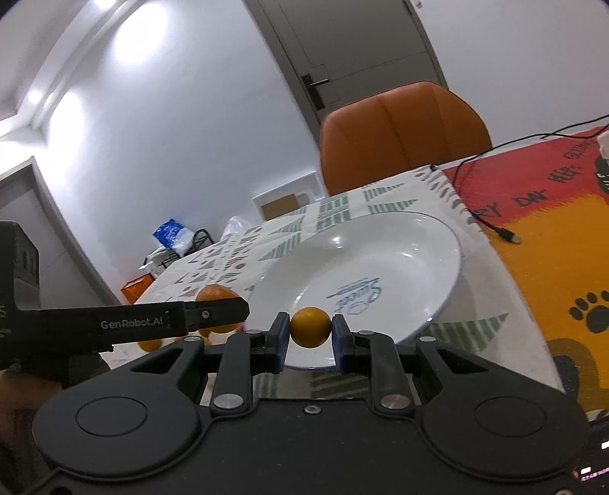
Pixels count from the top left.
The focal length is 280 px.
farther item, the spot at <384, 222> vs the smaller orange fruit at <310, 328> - the spot at <384, 222>
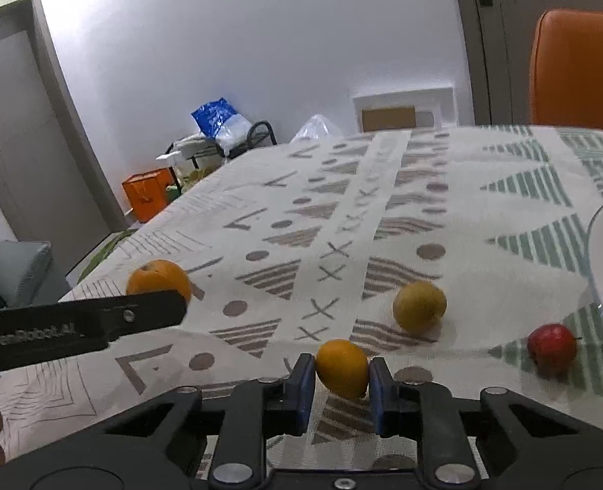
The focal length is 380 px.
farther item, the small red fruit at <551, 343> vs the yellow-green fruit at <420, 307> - the yellow-green fruit
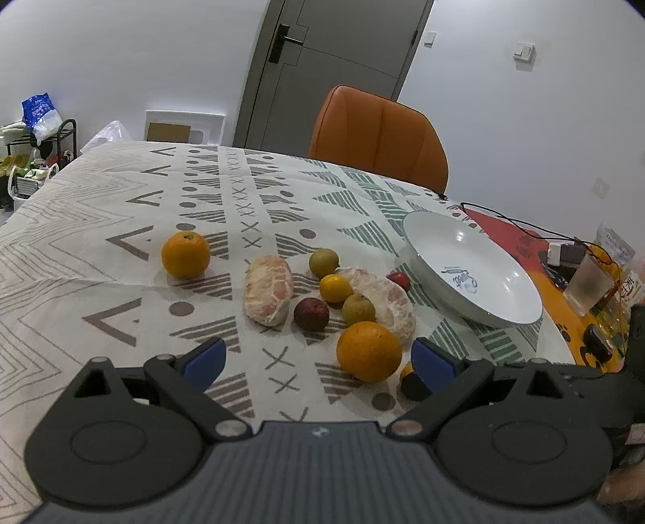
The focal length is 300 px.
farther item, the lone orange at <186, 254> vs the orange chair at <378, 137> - the orange chair
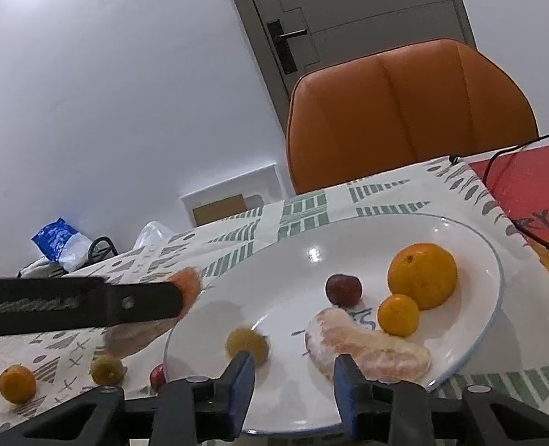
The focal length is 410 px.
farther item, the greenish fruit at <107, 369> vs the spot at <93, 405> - the greenish fruit at <107, 369>
